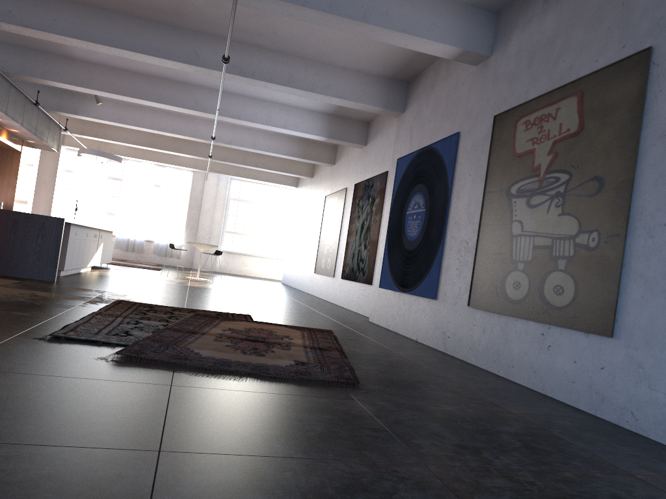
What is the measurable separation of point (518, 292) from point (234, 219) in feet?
61.9

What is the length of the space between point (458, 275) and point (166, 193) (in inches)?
699

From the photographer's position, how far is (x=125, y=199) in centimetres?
2157

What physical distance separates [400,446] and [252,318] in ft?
16.4

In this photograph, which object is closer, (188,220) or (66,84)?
(66,84)

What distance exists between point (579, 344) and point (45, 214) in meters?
18.2

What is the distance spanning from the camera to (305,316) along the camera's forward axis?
885cm

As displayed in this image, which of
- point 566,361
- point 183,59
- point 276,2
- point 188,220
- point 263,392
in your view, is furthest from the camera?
point 188,220

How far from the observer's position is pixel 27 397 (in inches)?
105

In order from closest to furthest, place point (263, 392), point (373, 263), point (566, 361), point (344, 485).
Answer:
point (344, 485) → point (263, 392) → point (566, 361) → point (373, 263)

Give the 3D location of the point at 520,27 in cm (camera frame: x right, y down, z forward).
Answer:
(172, -247, 607)

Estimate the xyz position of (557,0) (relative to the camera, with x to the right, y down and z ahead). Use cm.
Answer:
(189, -249, 547)

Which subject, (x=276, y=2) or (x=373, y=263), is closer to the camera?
(x=276, y=2)

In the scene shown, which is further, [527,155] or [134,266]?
[134,266]

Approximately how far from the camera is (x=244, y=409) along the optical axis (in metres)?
2.98

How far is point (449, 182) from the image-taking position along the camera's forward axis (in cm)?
725

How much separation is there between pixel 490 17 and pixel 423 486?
5888 millimetres

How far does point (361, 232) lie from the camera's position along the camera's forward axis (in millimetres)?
11665

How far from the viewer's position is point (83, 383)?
3.05 meters

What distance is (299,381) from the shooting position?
3878 millimetres

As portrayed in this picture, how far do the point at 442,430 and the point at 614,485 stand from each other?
2.90ft

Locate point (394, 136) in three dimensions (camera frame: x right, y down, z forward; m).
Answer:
(0.67, -2.29, 10.48)

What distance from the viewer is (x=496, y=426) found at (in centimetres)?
340
